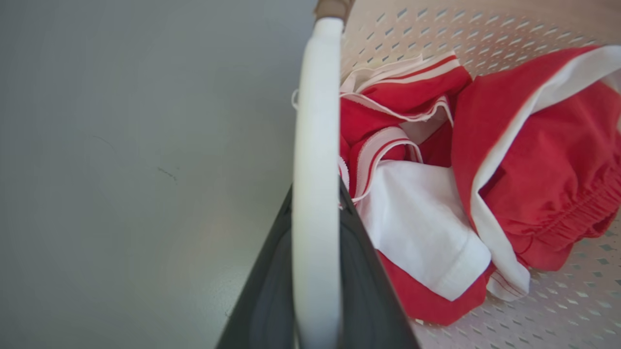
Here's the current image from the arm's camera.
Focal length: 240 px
Seen from the camera, the spot at pixel (185, 109) lies at a depth of 24.0 centimeters.
Seen from the camera, the spot at pixel (400, 243) lies at a depth of 16.4 centimeters.
Seen from the camera, the spot at pixel (401, 245) lies at a depth of 16.4 centimeters.
Seen from the camera, the spot at pixel (187, 82) lies at a depth of 24.1 centimeters.
Seen from the camera, the spot at pixel (197, 104) lies at a depth of 24.2 centimeters.
Seen from the camera, the spot at pixel (406, 243) lies at a depth of 16.3 centimeters.
The camera sees the spot at pixel (220, 61) at a depth of 24.4 centimeters.
Measured point to point, the spot at pixel (400, 243) and the spot at pixel (187, 82) are 24.7 centimeters apart.
